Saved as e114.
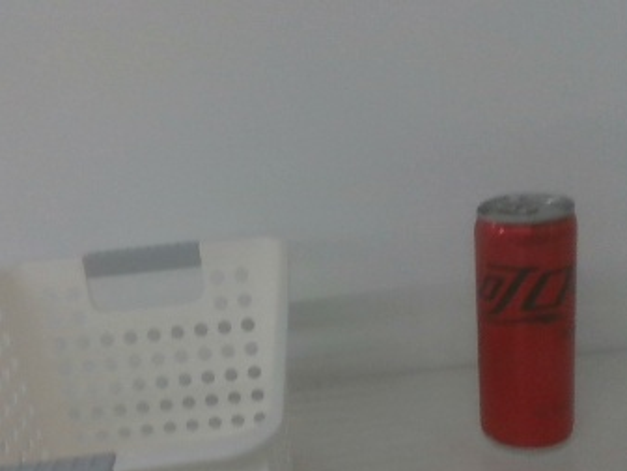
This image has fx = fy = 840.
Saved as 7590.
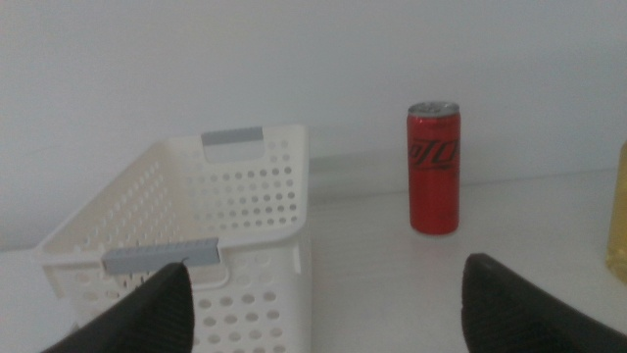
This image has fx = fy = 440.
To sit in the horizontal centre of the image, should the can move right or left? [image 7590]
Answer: Left.
